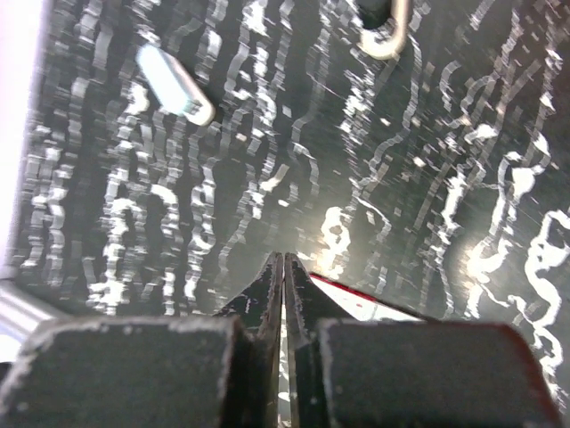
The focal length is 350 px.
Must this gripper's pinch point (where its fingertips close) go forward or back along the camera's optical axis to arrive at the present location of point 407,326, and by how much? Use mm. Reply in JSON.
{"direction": "back", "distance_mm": 113}

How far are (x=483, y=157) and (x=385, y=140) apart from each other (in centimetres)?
8.2

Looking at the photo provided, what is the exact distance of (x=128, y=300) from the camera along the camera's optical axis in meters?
0.45

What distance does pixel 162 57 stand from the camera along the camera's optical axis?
38.7 cm

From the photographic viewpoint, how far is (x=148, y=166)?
44.2 cm

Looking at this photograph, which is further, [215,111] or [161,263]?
[161,263]

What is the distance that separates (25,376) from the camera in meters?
0.03

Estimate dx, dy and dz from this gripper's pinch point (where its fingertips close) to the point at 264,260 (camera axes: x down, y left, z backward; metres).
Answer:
(0.026, 0.023, -0.219)

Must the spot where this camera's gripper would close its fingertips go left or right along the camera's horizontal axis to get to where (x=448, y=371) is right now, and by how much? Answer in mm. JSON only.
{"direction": "right", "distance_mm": 16}

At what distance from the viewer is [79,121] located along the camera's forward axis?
50.1 centimetres

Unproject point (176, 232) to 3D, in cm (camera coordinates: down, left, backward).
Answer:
(1.7, 13.5, -41.9)

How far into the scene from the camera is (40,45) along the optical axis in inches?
21.52

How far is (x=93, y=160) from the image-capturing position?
48.6cm

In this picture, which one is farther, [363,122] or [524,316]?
[363,122]

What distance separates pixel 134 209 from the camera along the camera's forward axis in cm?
45.0

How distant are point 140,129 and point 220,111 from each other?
126mm

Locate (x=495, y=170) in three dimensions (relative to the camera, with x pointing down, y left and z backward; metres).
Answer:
(-0.038, -0.168, -0.281)

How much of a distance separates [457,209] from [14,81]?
0.67 meters

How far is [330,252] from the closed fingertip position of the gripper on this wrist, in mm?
194

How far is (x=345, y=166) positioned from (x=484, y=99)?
0.421ft

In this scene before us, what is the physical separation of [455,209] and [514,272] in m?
0.07

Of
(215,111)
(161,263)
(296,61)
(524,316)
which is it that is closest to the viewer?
(524,316)

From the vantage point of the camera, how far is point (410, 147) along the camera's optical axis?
0.31 m

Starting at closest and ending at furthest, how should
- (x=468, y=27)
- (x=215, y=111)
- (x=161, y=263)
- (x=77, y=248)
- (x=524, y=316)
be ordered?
1. (x=524, y=316)
2. (x=468, y=27)
3. (x=215, y=111)
4. (x=161, y=263)
5. (x=77, y=248)

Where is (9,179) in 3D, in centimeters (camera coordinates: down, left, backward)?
(-6.3, 46.5, -57.5)

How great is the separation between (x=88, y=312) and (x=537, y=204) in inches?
21.20

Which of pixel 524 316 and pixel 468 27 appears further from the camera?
pixel 468 27
